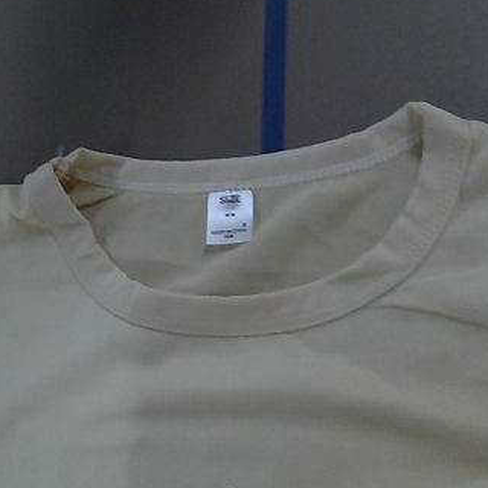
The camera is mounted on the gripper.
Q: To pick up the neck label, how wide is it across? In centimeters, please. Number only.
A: 2.2
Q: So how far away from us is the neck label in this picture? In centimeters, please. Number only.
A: 31.6
